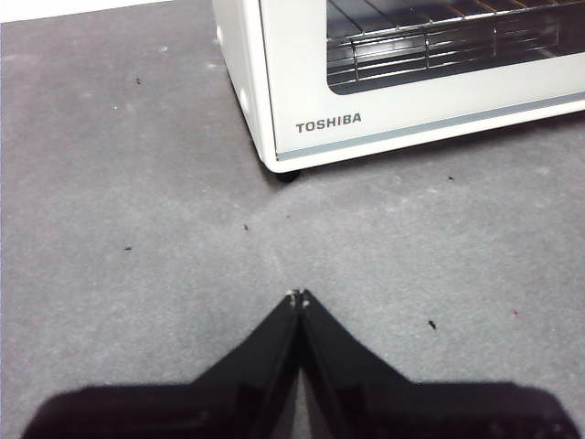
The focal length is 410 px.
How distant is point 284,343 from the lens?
9.4 centimetres

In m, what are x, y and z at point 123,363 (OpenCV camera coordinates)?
(-0.083, 0.068, 0.197)

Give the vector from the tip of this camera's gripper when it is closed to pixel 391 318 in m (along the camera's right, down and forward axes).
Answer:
(0.045, 0.019, 0.084)

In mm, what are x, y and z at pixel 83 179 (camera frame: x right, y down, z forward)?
(-156, -29, 302)

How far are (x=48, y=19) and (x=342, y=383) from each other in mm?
693

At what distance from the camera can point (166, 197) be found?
284 mm

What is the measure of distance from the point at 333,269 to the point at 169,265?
0.094 metres

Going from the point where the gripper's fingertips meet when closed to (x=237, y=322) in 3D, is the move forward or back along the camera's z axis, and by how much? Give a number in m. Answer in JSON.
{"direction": "forward", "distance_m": 0.087}

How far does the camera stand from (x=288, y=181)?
0.289m

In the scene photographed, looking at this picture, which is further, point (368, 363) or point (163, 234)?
point (163, 234)

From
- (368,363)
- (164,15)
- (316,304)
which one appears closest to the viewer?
(368,363)

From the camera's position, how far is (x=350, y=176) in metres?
0.290

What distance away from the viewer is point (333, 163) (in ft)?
0.994

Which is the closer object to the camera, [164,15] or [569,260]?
[569,260]

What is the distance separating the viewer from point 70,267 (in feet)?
0.793

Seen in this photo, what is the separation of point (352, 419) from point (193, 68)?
17.17 inches

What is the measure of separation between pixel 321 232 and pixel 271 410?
0.177m

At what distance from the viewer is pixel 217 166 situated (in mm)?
307

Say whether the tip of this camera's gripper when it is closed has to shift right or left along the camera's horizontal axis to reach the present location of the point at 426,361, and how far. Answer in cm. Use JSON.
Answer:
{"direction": "right", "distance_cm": 5.7}

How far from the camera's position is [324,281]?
0.226 m

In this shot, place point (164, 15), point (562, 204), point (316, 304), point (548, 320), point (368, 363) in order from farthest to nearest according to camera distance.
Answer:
1. point (164, 15)
2. point (562, 204)
3. point (548, 320)
4. point (316, 304)
5. point (368, 363)

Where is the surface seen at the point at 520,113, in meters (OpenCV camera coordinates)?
(0.144, -0.070, 0.273)

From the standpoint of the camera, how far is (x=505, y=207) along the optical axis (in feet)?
0.856

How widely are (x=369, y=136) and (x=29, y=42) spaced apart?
1.617ft

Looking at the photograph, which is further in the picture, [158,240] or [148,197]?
[148,197]

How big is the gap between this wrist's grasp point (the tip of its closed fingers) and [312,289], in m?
0.099

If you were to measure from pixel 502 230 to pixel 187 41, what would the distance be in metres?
0.413
